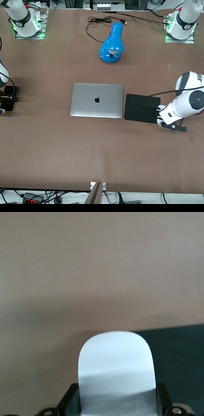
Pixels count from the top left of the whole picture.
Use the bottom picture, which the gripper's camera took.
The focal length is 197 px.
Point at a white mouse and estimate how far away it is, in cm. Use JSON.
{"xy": [115, 369], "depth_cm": 14.5}
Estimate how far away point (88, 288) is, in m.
0.21
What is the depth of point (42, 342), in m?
0.21
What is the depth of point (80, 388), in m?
0.14
